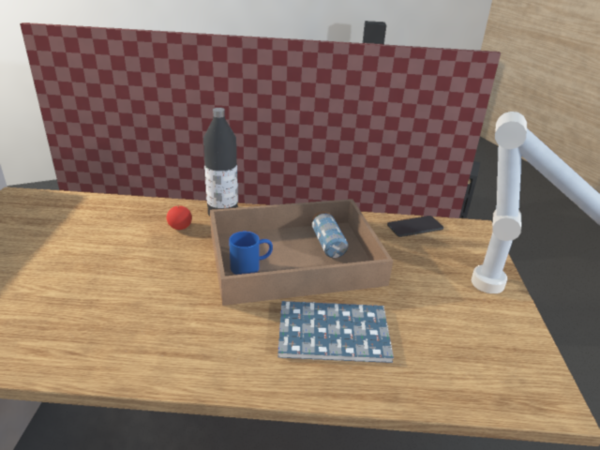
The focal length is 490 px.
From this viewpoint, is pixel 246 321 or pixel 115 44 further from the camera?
pixel 115 44

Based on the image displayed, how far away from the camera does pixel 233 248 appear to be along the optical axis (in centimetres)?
116.1

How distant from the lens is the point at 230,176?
135.2 centimetres

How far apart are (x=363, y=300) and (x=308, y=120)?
0.764 metres

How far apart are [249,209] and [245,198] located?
535mm

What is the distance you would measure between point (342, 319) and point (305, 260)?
0.239m

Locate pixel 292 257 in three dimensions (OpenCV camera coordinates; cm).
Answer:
(-1.8, 8.3, 127.2)

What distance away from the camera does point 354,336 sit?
1.028 meters

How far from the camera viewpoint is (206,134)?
1.305 meters

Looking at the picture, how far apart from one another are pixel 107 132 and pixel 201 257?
770mm

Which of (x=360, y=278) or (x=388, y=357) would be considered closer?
(x=388, y=357)

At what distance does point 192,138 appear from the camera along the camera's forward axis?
1.741 meters

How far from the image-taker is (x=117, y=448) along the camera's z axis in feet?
5.526

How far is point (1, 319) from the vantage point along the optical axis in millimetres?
1040

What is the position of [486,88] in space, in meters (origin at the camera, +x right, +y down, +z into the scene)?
(0.599, -0.439, 1.591)

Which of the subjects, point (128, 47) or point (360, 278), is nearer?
point (360, 278)

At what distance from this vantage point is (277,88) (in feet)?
5.349
